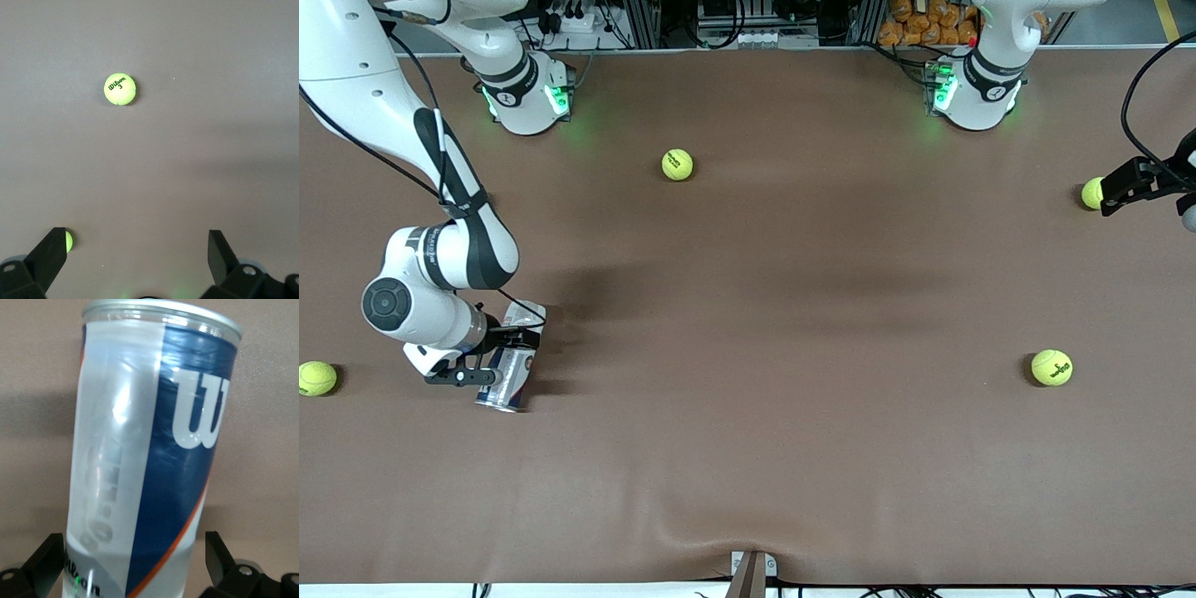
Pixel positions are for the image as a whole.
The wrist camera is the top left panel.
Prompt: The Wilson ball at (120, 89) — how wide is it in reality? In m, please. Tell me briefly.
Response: Width-wise, the Wilson ball at (120, 89) comes in at 0.069 m.

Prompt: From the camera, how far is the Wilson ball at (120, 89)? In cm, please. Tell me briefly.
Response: The depth of the Wilson ball at (120, 89) is 50.3 cm.

